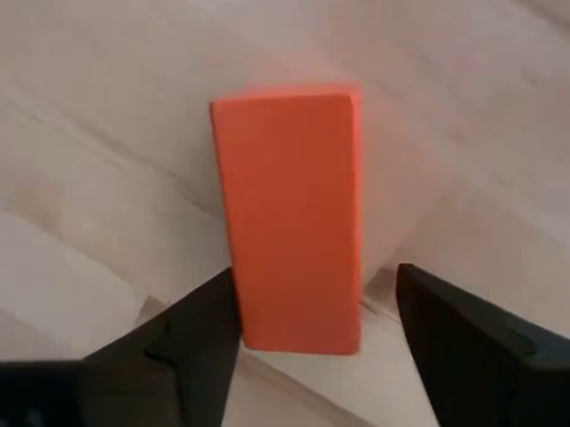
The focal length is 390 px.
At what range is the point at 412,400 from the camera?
0.131 metres

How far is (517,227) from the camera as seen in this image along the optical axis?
0.338ft

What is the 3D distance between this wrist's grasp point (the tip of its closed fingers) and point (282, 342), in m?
0.024

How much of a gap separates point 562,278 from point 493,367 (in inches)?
2.37

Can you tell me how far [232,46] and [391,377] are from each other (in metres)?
0.114

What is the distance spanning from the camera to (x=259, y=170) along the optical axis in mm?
77

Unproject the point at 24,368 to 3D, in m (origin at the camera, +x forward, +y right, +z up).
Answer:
(0.036, -0.024, -0.014)

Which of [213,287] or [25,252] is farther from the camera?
[25,252]

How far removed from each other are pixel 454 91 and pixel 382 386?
97 mm

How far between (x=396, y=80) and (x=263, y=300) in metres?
0.062

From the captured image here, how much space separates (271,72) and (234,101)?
0.101ft

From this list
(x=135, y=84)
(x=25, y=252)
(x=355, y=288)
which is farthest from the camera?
(x=25, y=252)

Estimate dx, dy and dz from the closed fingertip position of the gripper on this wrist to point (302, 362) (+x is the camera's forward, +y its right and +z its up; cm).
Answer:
(2.4, -0.6, -3.3)

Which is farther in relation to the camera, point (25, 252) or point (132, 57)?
point (25, 252)

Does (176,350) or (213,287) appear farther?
(213,287)

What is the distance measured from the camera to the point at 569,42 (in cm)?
8.5

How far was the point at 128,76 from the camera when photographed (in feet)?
0.347

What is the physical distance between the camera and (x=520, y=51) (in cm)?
8.8

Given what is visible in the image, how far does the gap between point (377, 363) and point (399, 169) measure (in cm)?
6.7

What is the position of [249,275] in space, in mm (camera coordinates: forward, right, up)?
(86, -8, -14)

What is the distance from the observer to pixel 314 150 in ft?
0.240

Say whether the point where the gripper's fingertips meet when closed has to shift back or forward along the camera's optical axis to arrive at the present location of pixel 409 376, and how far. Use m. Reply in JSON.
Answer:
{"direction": "forward", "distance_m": 0.019}

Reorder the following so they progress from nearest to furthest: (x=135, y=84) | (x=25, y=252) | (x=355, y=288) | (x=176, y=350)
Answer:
(x=176, y=350) → (x=355, y=288) → (x=135, y=84) → (x=25, y=252)

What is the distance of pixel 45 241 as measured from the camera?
133 millimetres

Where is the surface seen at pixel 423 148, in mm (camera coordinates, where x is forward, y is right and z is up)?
(99, 36, 17)

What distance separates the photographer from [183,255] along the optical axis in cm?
12.5

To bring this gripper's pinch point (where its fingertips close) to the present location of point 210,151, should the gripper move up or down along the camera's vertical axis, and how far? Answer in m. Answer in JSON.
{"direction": "up", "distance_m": 0.037}
